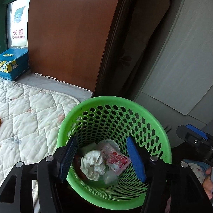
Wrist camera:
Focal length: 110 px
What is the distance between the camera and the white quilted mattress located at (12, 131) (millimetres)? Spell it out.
Two hundred two millimetres
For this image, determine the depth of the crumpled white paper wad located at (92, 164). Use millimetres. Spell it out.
Two hundred ninety-nine millimetres
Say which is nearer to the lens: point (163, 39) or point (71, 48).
Point (71, 48)
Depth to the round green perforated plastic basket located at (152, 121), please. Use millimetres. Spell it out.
Two hundred ninety millimetres
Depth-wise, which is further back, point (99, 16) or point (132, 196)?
Point (99, 16)
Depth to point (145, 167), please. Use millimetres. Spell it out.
Sixty-eight millimetres
